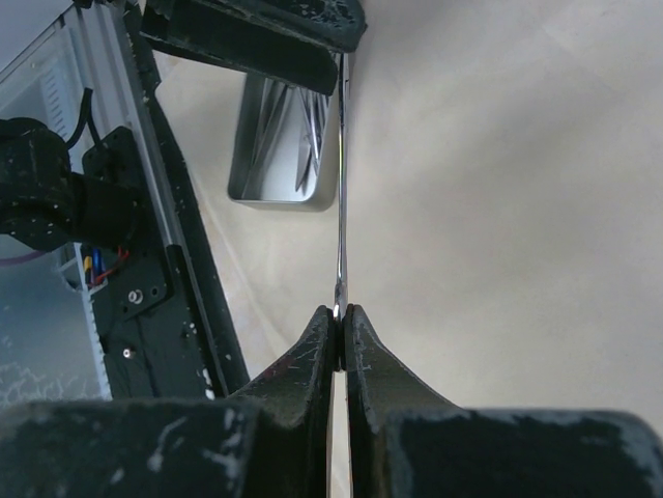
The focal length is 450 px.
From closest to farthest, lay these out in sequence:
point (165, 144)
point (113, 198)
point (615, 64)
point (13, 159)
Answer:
1. point (615, 64)
2. point (13, 159)
3. point (113, 198)
4. point (165, 144)

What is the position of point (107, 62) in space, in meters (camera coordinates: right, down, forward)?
(-0.255, -0.212, 0.522)

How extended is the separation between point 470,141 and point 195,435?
1.033 ft

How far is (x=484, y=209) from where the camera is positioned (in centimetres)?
30.3

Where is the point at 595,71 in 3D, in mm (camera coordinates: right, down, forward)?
(173, -116, 283)

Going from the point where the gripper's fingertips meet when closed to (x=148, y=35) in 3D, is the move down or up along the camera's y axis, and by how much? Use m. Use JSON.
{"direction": "up", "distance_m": 0.105}

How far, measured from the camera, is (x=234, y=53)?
18.1 cm

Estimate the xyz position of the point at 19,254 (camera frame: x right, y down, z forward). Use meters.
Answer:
(-0.364, 0.007, 0.537)

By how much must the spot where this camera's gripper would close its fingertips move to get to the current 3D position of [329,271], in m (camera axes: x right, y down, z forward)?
(-0.005, -0.004, 0.203)

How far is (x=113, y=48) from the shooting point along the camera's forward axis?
0.521m

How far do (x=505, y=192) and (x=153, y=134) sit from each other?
0.364 meters

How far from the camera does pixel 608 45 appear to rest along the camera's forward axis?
281mm

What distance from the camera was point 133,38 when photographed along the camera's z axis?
1.695 ft

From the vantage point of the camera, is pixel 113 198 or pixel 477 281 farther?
pixel 113 198

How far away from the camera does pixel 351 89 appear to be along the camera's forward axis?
364 mm

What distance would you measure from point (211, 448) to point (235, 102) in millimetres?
425

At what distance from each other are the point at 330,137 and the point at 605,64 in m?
0.197

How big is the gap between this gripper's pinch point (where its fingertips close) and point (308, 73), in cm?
10.4

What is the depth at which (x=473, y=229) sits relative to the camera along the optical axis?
304 millimetres

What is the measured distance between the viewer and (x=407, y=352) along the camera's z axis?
31.4cm

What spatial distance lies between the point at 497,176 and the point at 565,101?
6.5 cm

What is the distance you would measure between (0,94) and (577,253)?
2.319 feet

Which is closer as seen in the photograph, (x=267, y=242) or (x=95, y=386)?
(x=267, y=242)

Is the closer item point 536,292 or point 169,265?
point 536,292

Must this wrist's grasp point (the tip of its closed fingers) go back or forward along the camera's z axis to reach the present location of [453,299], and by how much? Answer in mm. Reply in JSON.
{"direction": "forward", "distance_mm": 156}

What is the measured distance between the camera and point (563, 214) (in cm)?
28.0

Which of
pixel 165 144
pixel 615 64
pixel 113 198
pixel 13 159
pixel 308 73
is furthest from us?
pixel 165 144
